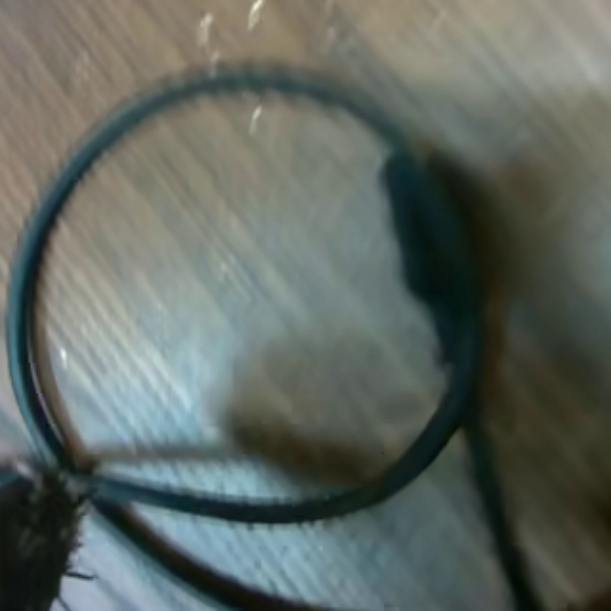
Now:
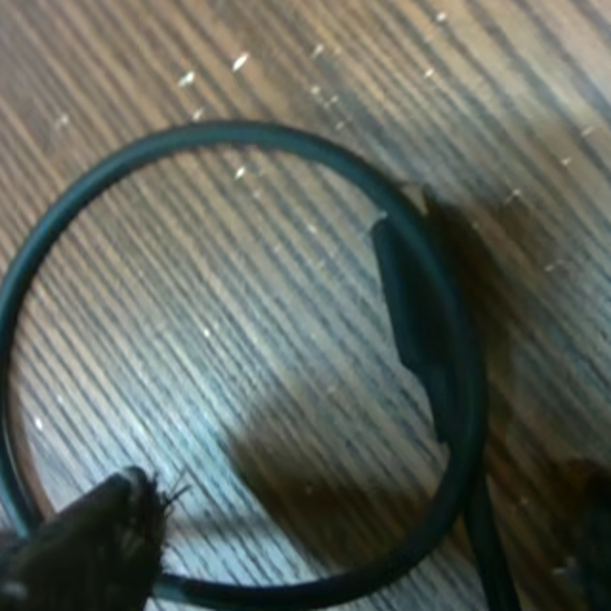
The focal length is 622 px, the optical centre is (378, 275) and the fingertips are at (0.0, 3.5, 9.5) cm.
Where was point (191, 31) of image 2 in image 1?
out of view
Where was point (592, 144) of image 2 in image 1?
[604, 95]
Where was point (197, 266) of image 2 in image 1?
[215, 203]
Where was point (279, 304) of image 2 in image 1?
[294, 240]
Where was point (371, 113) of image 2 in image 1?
[385, 56]
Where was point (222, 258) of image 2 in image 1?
[239, 196]
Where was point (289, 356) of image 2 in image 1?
[303, 290]
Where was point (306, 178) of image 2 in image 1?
[321, 118]
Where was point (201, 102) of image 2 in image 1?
[219, 42]
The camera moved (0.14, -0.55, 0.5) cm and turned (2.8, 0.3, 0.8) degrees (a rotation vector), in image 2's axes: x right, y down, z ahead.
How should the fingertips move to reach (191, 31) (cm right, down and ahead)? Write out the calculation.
In image 1: out of view, so can't triangulate
Estimated depth ≈ 11.2 cm
Right of the camera = (x - centre x) * depth / focal length = (191 - 378) * 11.2 / 622 = -3.4 cm
Down from the camera = (y - centre y) * depth / focal length = (31 - 275) * 11.2 / 622 = -4.4 cm
Offset = (right, down, depth) - fingertips = (-3.4, -4.4, 11.2) - (0.0, 3.5, 9.5) = (-3.4, -7.9, 1.7) cm
Would closing now pinch that exact spot? no
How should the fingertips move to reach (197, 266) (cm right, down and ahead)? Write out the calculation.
In image 1: (215, 203)
Lens distortion: small
With the camera's turn undone = (215, 203) rotated by (-2.8, -0.3, -0.8) degrees = (211, 236)
Parallax in y = 236 - 266 = -30 px
Pixels from centre = 236 - 275 = -39 px
Depth = (focal length * move down - pixels from centre * move ahead) / parallax = (622 * (-0.55) - (-39) * 0.5) / (-30) = (-342.1 - (-19.5)) / (-30) = -322.6 / (-30) = 10.8 cm
Right of the camera = (x - centre x) * depth / focal length = (197 - 378) * 10.8 / 622 = -3.1 cm
Down from the camera = (y - centre y) * depth / focal length = (266 - 275) * 10.8 / 622 = -0.2 cm
Offset = (right, down, depth) - fingertips = (-3.1, -0.2, 10.8) - (0.0, 3.5, 9.5) = (-3.1, -3.7, 1.3) cm
Would closing now pinch that exact spot? no
